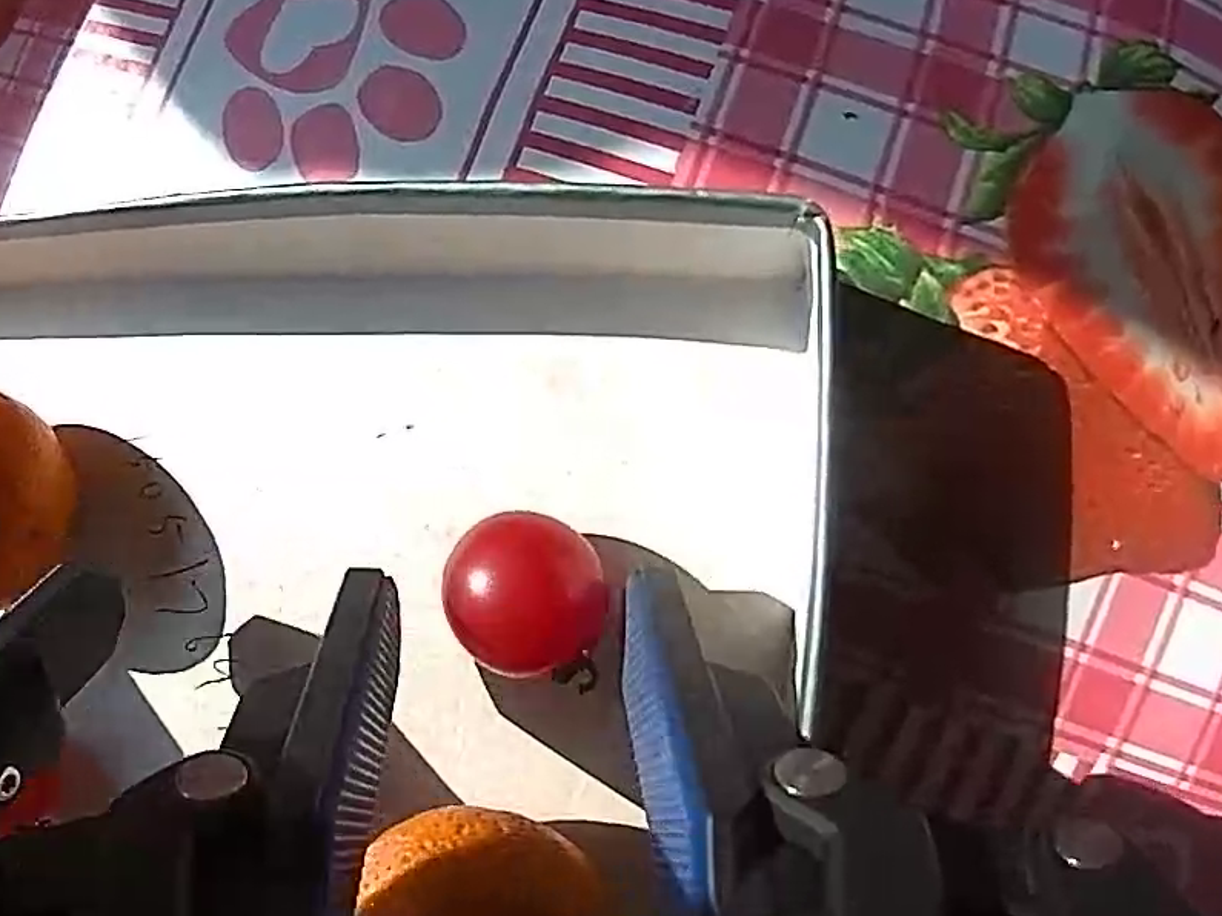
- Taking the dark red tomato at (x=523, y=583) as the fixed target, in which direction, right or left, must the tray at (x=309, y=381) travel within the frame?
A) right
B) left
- A
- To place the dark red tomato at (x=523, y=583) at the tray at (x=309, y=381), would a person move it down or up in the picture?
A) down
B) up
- B
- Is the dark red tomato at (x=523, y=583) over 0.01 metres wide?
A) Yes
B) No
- A
